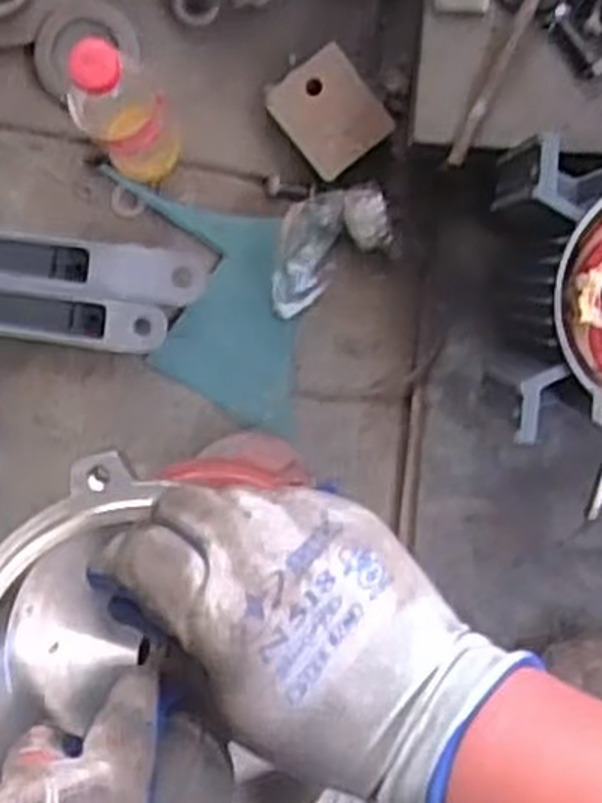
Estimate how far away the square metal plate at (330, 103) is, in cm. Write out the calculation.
Edges: (292, 68), (360, 159)
Real size ~ 9.4 cm
Size in pixels = sqrt((360 - 292)**2 + (159 - 68)**2) = 114 px
Focal length ~ 1080 px
Distance from the camera = focal length * real size / size in pixels = 1080 * 9.4 / 114 = 89.1 cm
